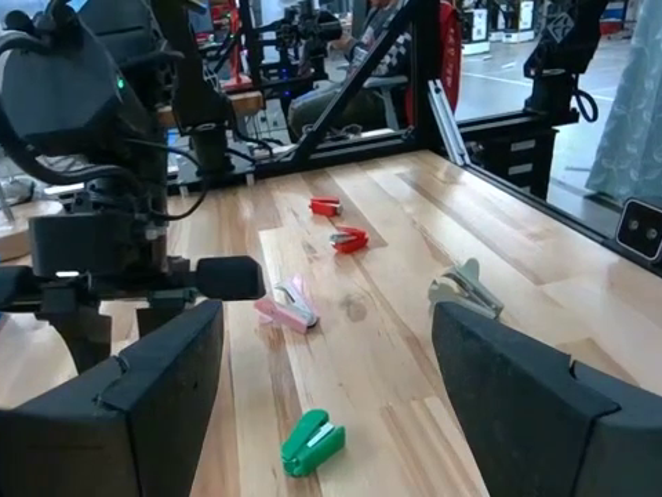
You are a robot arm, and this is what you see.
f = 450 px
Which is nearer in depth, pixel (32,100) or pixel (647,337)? pixel (32,100)
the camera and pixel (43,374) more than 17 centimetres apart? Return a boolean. true
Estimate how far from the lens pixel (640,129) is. 191.9 centimetres
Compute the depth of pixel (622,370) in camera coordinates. 31.0 centimetres
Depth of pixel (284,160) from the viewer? 74.6 centimetres
